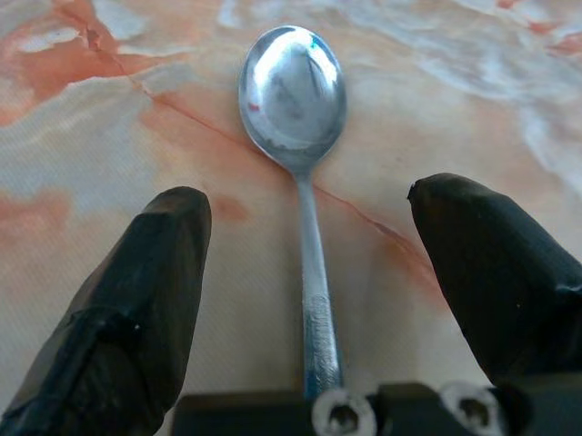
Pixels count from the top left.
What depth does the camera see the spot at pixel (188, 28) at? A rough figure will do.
Close to 18 cm.
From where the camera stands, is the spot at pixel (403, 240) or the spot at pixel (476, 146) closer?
Should be the spot at pixel (403, 240).
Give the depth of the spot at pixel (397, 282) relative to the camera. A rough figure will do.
It's roughly 11 cm from the lens.
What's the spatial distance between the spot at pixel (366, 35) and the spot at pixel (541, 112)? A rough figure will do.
Approximately 9 cm.
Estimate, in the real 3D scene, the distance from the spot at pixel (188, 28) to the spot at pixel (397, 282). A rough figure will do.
The distance is about 15 cm.
